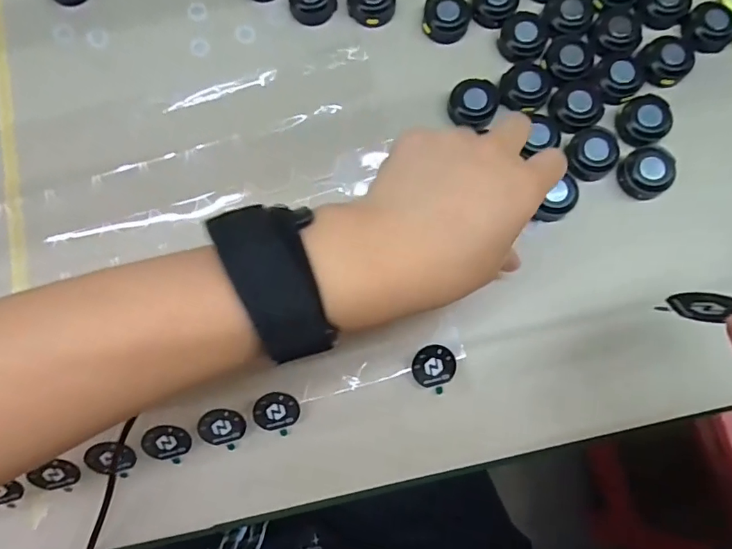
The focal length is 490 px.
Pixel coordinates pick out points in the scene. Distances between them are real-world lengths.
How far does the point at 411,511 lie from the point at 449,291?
26.4 centimetres

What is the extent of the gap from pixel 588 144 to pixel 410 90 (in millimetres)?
110

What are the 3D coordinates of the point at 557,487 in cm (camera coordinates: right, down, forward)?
(37.3, 41.5, 96.4)

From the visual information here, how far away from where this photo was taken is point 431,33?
0.317 m

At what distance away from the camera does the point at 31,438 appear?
14.7cm

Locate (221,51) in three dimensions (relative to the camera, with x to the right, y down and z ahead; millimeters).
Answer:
(-94, -145, 322)

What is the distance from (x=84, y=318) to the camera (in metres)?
0.149

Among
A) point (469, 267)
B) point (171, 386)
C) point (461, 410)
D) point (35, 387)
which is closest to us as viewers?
point (35, 387)

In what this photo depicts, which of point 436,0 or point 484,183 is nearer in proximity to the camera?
point 484,183

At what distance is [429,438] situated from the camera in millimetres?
271

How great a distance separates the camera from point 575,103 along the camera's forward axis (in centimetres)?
29.9

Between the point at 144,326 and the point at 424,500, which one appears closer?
the point at 144,326

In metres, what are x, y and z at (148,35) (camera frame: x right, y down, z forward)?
(-0.142, -0.156, 0.322)

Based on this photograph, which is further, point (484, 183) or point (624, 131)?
point (624, 131)

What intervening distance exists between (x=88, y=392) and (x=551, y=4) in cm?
33.3

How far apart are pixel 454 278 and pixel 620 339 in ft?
0.442

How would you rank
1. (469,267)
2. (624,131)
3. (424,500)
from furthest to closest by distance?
(424,500) > (624,131) > (469,267)

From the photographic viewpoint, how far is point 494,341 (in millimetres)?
281

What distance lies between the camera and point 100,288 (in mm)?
159

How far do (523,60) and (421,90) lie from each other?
2.69 inches

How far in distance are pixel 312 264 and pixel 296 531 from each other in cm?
30.4

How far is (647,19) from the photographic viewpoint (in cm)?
31.9

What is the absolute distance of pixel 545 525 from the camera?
964 mm
